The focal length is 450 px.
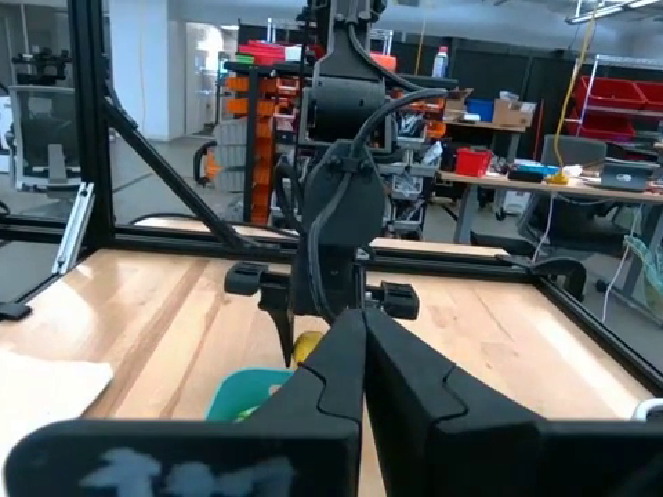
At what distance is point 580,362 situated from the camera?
1.728 feet

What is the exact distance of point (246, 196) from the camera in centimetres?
254.2

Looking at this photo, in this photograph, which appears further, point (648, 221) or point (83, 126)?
point (648, 221)

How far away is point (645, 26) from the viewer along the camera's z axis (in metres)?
3.91

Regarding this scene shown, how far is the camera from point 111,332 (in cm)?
47.8

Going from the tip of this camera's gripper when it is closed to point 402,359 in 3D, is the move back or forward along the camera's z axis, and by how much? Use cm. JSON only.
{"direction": "back", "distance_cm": 3.3}

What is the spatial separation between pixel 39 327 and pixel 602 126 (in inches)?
166.57

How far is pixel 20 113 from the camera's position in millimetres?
2625

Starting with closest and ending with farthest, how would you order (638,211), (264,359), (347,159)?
(347,159), (264,359), (638,211)

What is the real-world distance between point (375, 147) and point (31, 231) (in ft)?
2.01

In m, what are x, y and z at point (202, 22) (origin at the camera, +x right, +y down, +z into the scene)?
(-1.325, -2.313, 4.519)

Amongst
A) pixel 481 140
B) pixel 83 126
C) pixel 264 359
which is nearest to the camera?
pixel 264 359

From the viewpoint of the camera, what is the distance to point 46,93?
2569mm

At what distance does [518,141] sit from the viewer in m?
3.65

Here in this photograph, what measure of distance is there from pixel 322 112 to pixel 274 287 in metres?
0.16

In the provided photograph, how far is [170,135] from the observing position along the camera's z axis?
4.73 m

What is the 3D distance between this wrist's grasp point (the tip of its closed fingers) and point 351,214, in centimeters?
22.0

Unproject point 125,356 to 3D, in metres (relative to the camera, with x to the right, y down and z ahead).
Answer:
(-0.207, 0.108, 0.438)

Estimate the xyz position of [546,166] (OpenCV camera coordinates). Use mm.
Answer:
(1127, -432, 2379)

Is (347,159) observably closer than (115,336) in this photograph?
Yes

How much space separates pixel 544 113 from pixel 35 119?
3.68m

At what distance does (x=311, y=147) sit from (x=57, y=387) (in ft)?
0.99

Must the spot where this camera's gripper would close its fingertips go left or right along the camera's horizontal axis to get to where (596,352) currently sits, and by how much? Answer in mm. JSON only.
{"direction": "right", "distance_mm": 315}

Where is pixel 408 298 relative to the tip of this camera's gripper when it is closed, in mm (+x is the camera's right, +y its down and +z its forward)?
(63, 27, 302)

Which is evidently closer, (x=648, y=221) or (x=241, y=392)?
(x=241, y=392)

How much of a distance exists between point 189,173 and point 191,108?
4.648 feet

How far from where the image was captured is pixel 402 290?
0.42 metres
